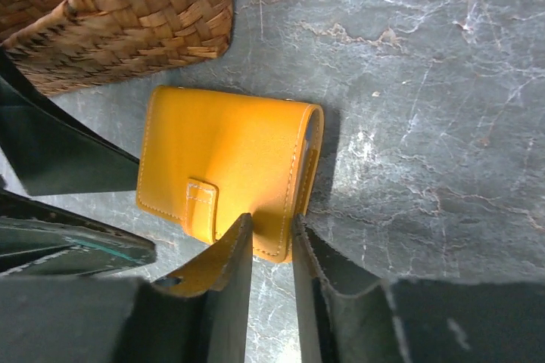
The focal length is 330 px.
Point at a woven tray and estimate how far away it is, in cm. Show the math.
Pixel: (79, 43)
Endpoints: (3, 47), (227, 47)
Apparent size = 227 - 3 = 224 px
Real size ≈ 11.4 cm
Depth = focal length * real size / apparent size = 330 * 11.4 / 224 = 16.8 cm
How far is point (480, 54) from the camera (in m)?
0.12
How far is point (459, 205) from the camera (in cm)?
12.3
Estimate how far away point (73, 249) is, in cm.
14.5
